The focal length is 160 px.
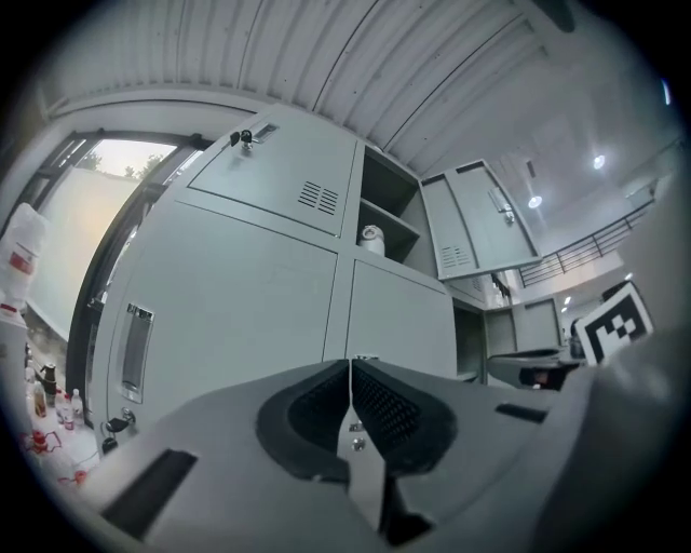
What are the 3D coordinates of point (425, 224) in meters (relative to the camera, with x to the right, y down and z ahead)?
(0.255, -0.174, 0.486)

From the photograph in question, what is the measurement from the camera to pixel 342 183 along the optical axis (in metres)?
0.321

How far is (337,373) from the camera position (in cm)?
8.9

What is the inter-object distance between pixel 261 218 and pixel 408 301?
0.933 ft

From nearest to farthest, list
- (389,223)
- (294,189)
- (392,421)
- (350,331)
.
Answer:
(392,421) < (350,331) < (294,189) < (389,223)

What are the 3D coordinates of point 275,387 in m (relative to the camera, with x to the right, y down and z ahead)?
(-0.033, 0.052, 0.064)

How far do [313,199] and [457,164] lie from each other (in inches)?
62.30

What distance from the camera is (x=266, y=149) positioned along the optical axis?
0.843ft

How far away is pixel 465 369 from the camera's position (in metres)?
0.495

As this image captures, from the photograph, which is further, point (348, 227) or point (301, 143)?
point (301, 143)

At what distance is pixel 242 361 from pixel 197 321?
2.63 inches

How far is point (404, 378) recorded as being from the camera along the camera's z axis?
7.4 centimetres

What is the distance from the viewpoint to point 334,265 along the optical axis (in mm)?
243

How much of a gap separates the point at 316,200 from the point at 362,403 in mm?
292

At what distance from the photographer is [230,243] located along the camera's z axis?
18.1cm

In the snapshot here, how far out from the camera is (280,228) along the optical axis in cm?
22.1

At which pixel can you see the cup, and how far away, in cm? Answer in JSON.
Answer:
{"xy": [371, 240], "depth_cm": 38.0}

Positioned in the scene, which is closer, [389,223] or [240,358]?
[240,358]
